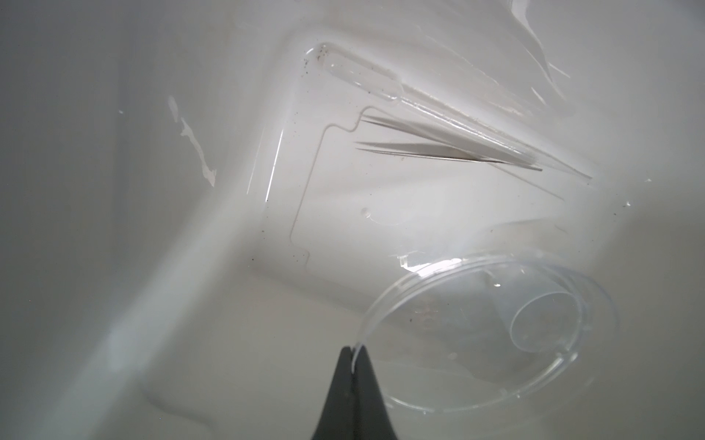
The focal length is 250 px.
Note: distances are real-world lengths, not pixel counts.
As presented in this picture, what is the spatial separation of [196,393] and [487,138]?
23.8 cm

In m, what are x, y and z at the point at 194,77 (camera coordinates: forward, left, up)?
(0.164, 0.105, 0.088)

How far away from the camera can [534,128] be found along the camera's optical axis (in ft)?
0.575

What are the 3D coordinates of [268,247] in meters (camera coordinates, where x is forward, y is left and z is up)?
(0.211, 0.072, -0.022)

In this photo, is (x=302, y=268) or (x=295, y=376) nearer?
(x=295, y=376)

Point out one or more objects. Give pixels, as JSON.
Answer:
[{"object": "small clear vessel", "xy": [542, 319]}, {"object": "clear round dish", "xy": [439, 362]}, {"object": "clear pipette", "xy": [380, 81]}]

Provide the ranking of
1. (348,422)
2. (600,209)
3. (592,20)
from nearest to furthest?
(348,422) → (592,20) → (600,209)

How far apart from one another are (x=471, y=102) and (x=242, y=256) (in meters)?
0.210

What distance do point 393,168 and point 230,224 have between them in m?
0.138

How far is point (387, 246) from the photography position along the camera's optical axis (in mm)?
209

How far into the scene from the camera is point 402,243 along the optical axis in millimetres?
208

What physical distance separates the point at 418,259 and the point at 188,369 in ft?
0.573

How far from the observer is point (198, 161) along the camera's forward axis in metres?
0.184

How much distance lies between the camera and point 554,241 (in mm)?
207

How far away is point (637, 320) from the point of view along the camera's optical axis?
0.571 ft

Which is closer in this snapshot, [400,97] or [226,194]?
[400,97]

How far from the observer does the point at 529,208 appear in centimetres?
19.6

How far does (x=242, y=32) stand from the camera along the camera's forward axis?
15.5cm
